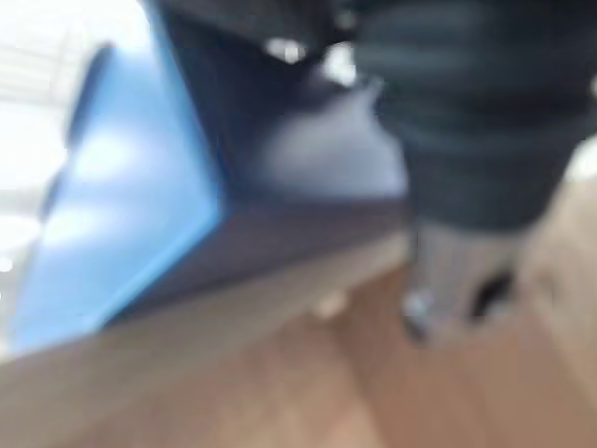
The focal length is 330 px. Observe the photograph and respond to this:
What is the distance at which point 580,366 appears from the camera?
0.155 metres

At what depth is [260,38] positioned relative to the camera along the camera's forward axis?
0.081 m

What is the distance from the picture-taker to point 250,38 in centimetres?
8.5

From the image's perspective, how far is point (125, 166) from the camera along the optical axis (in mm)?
102

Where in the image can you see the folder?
[127,210]

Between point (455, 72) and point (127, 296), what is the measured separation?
9.7 cm

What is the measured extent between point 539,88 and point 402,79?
0.071 ft

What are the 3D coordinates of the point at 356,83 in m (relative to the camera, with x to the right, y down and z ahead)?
(0.026, -0.062, 0.152)

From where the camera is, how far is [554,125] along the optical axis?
0.058 metres

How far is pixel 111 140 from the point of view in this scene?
0.108m

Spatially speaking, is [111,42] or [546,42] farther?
[111,42]

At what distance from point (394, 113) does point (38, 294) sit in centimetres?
17.1

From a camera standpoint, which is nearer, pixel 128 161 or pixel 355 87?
pixel 128 161

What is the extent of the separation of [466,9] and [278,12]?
0.036m

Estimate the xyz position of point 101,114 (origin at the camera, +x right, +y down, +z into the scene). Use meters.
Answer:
(-0.066, -0.036, 0.111)

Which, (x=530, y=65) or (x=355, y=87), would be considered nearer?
(x=530, y=65)

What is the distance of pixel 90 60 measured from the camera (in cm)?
10.9

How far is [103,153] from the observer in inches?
4.46
